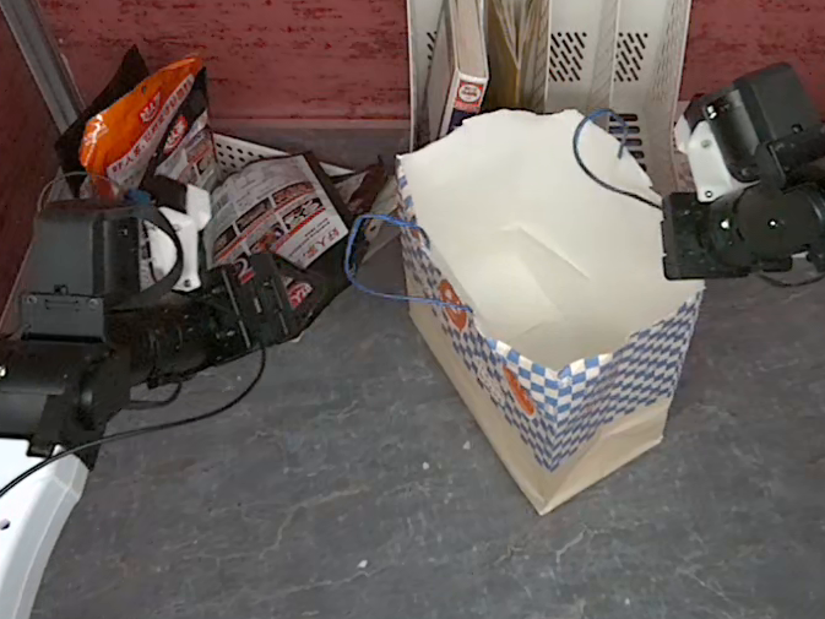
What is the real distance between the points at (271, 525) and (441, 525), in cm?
17.0
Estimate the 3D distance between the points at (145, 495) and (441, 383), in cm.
32.3
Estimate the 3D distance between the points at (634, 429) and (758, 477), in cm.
16.1
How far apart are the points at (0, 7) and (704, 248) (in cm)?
89.0
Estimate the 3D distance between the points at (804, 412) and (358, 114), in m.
0.699
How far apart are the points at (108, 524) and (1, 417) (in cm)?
47.4
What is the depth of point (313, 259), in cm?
90.4
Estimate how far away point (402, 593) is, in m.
0.841
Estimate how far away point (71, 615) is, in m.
0.831
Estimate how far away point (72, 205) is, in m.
0.571
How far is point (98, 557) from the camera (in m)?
0.863
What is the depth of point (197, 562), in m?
0.862
